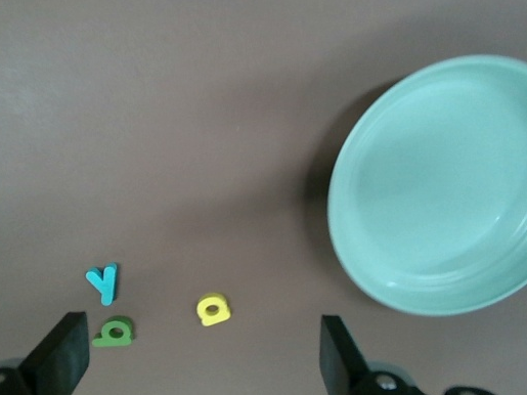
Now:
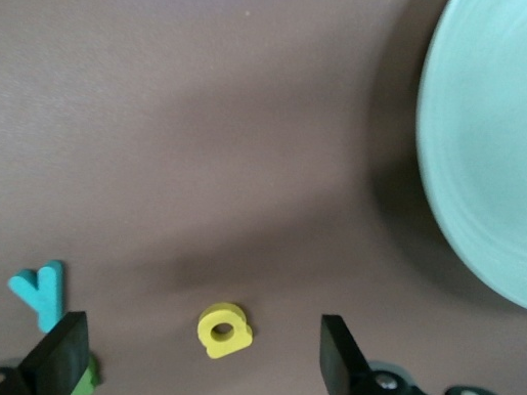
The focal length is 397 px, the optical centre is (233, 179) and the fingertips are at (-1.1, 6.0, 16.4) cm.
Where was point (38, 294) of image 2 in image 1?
[103, 282]
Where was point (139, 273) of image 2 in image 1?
[164, 271]
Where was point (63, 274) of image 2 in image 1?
[118, 271]
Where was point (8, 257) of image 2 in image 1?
[86, 258]
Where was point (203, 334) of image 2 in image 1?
[200, 311]
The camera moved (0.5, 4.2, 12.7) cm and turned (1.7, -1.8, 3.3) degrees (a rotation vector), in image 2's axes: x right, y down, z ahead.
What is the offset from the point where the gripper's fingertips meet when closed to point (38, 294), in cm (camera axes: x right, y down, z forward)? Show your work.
Same point in image 1: (103, 282)
Lens distortion: small
With the camera's turn undone = (103, 282) rotated by (-1.7, 1.8, -3.3) degrees = (122, 301)
Shift in x = 122 - 38 = 84 px
Pixels from centre = 122 - 233 = -111 px
Depth = (focal length × move right - pixels from centre × move ahead) / shift = (397 × 0.5 - (-111) × 12.7) / 84 = (198.5 - (-1409.7)) / 84 = 1608.2 / 84 = 19.1 cm
Right of the camera = (x - centre x) × depth / focal length = (38 - 233) × 19.1 / 397 = -9.4 cm
Down from the camera = (y - centre y) × depth / focal length = (294 - 179) × 19.1 / 397 = 5.5 cm
Offset = (right, down, depth) - fingertips = (-9.4, 5.5, 19.1) - (-1.1, 6.0, 16.4) = (-8.3, -0.5, 2.7) cm
Would the fingertips close on that exact spot? no
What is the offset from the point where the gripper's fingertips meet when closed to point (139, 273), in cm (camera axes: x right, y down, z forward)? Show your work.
Same point in image 1: (164, 271)
Lens distortion: small
With the camera's turn undone = (164, 271) rotated by (-1.7, 1.8, -3.3) degrees = (182, 287)
Shift in x = 182 - 139 = 43 px
Pixels from centre = 182 - 233 = -51 px
Depth = (focal length × move right - pixels from centre × move ahead) / shift = (397 × 0.5 - (-51) × 12.7) / 43 = (198.5 - (-647.7)) / 43 = 846.2 / 43 = 19.7 cm
Right of the camera = (x - centre x) × depth / focal length = (139 - 233) × 19.7 / 397 = -4.7 cm
Down from the camera = (y - centre y) × depth / focal length = (273 - 179) × 19.7 / 397 = 4.7 cm
Offset = (right, down, depth) - fingertips = (-4.7, 4.7, 19.7) - (-1.1, 6.0, 16.4) = (-3.6, -1.3, 3.3) cm
Would the fingertips close on that exact spot? no
